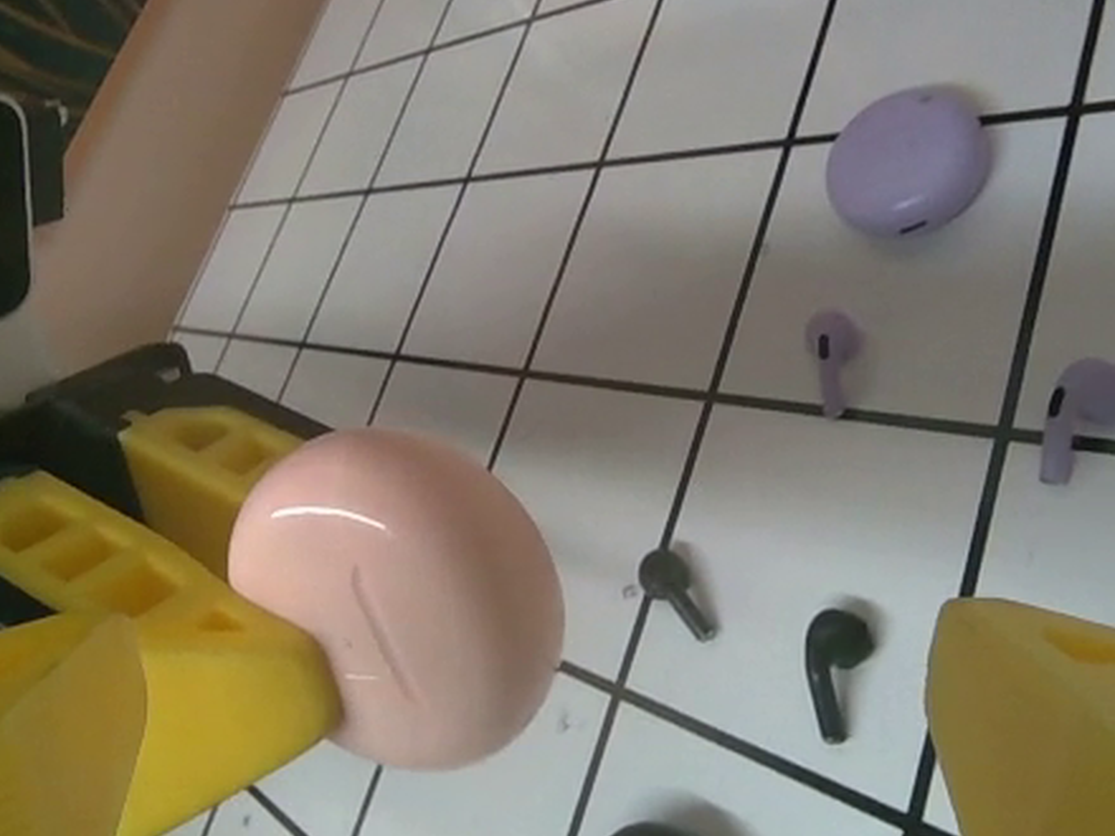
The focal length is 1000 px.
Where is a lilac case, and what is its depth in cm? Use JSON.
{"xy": [905, 158], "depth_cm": 30.1}
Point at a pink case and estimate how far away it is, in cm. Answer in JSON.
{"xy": [399, 596], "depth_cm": 12.6}
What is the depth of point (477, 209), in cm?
50.4
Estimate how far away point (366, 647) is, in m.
0.13
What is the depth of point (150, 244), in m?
0.78
